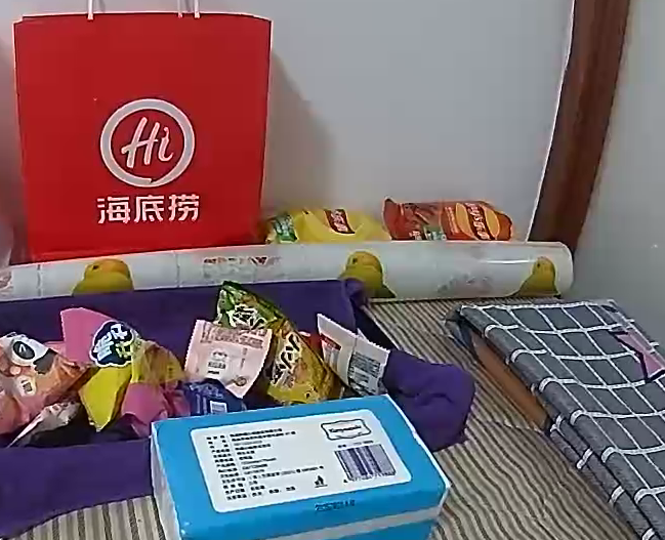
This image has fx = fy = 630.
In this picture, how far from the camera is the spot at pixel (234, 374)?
443mm

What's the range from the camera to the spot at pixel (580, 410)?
467mm

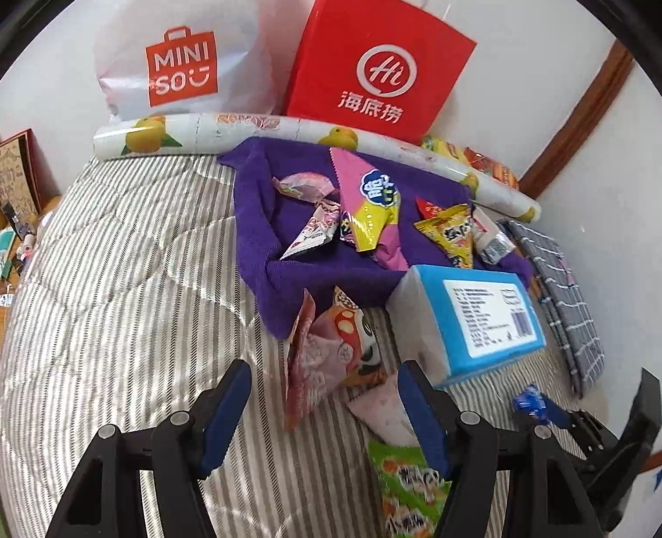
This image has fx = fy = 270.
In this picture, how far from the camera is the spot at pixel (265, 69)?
274mm

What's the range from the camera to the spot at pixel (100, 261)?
175mm

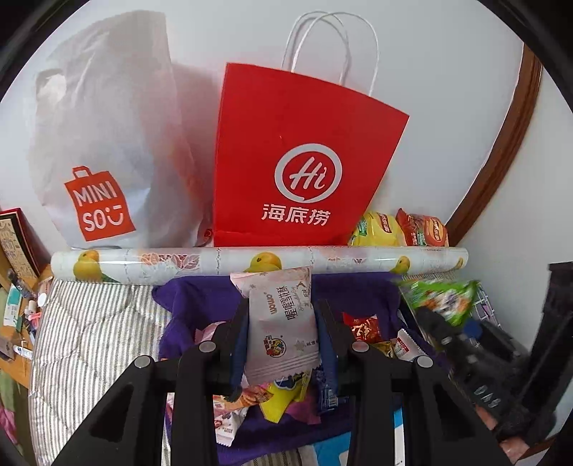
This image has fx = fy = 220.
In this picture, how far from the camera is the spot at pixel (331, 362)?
77mm

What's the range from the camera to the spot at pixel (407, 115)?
208mm

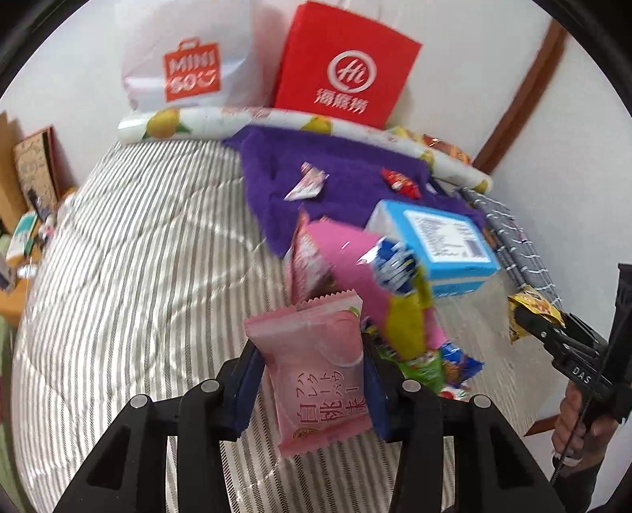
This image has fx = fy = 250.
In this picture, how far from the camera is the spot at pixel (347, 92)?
376mm

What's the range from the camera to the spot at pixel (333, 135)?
384mm

